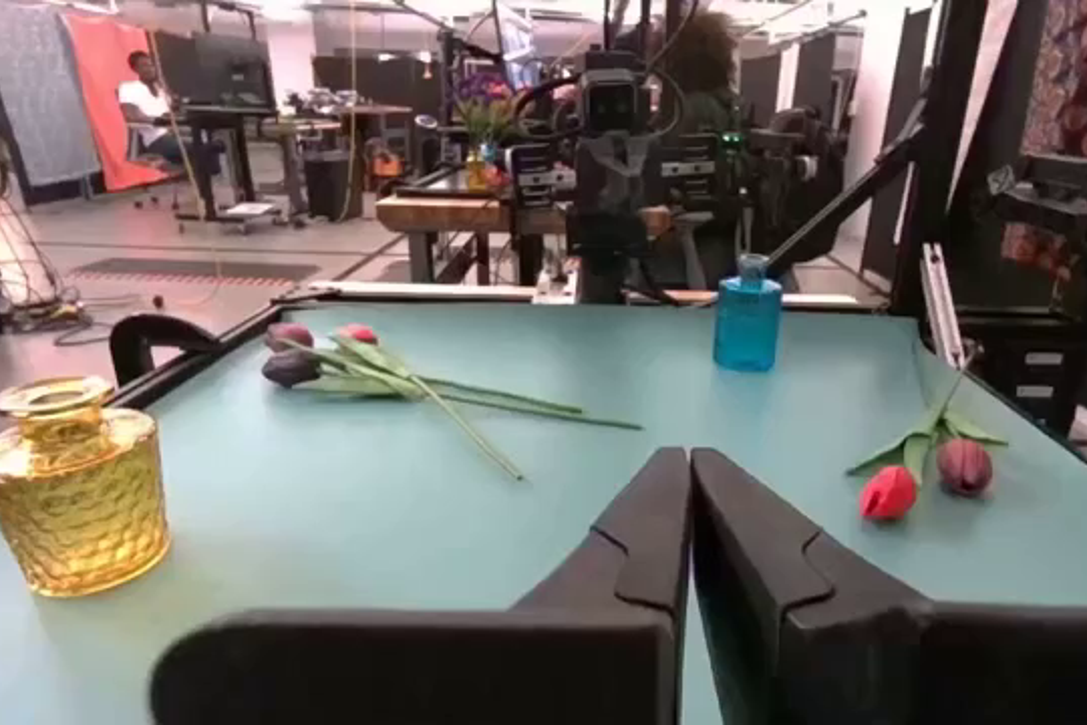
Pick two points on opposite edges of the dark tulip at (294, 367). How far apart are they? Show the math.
Real size ≈ 4.5 cm
Edge pixels: (262, 374), (316, 363)
Size in the image = √((316 - 262)² + (374 - 363)²) = 55 px
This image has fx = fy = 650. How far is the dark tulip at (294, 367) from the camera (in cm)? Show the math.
Depth = focal length × real size / size in the image = 650 × 4.5 / 55 = 53.2 cm
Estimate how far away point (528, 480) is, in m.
0.44
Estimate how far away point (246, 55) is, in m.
4.87
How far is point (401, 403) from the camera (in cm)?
54.1
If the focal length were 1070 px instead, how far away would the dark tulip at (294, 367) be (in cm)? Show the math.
Depth = focal length × real size / size in the image = 1070 × 4.5 / 55 = 87.5 cm
